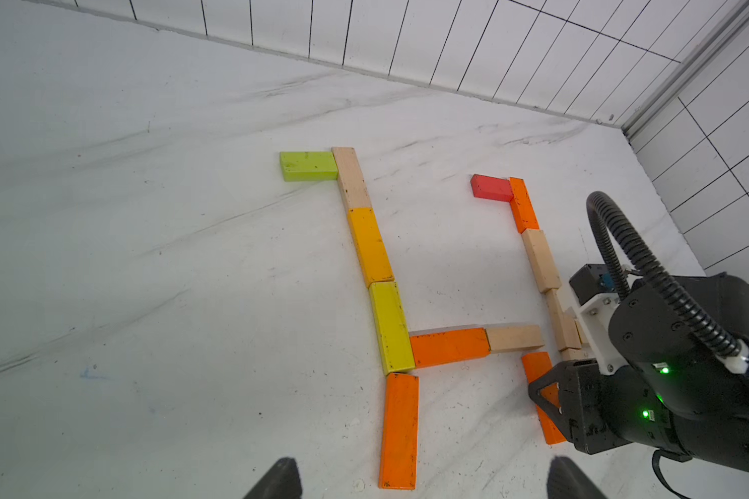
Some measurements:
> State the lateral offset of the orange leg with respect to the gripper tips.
1.6 centimetres left
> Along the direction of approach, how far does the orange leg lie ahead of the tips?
Around 14.7 centimetres
